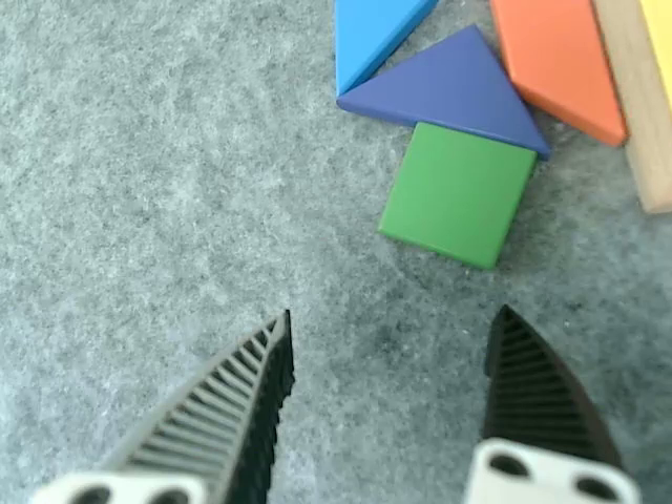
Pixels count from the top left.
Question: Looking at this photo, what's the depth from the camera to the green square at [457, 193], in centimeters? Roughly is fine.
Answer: 12 centimeters

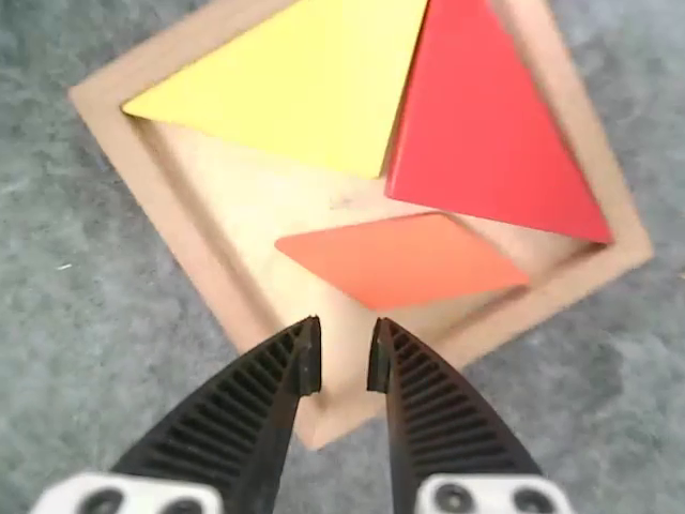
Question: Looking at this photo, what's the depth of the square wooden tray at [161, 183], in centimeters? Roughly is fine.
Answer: 13 centimeters

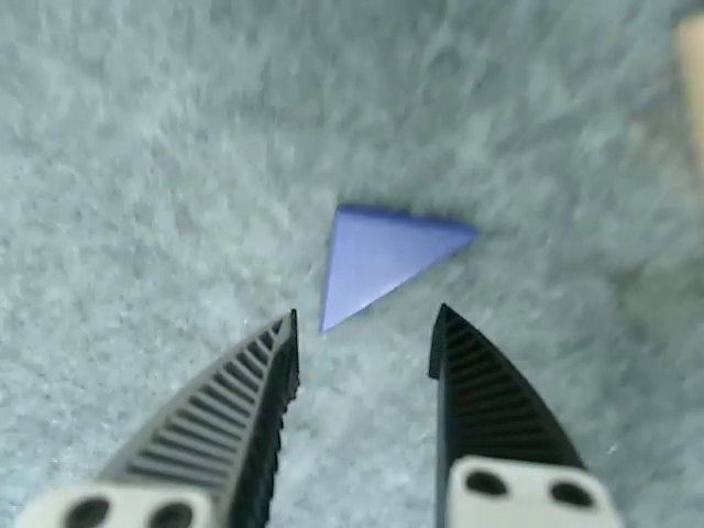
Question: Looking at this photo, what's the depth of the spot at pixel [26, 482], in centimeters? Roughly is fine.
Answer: 21 centimeters

